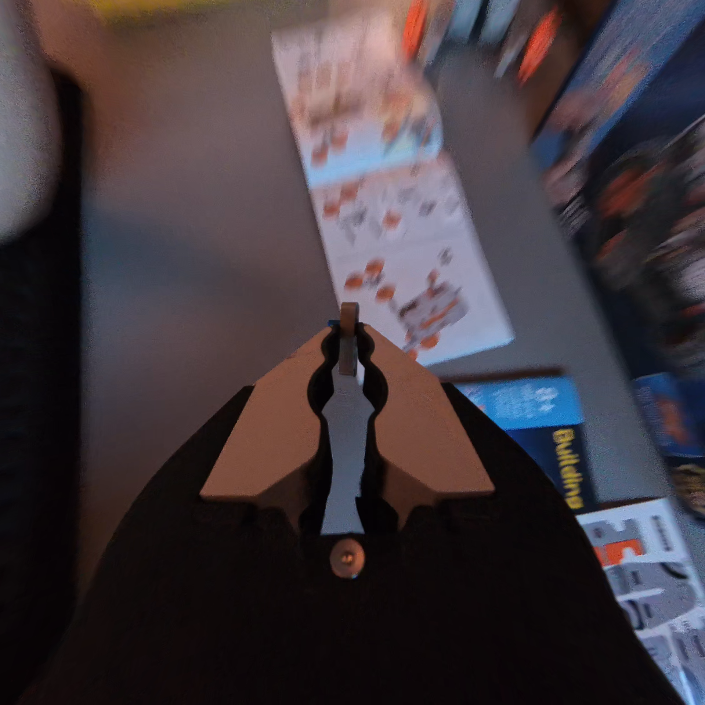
Input: Give the depth of pixel (651, 407) relative to the camera.
Output: Approx. 0.205 meters.
Input: Estimate how far the dark blue printed cardboard box at (629, 191) lies from the blue booklet at (530, 404) in the physical scene.
Output: Approx. 0.151 meters.
Input: How far apart, point to point, are pixel (266, 165) and pixel (549, 504)?
Output: Approx. 0.326 meters.
Input: What's the camera depth reading for the dark blue printed cardboard box at (629, 191)?
Output: Approx. 0.190 meters.
Input: how far pixel (651, 407) from pixel (353, 311)
Output: Approx. 0.221 meters.
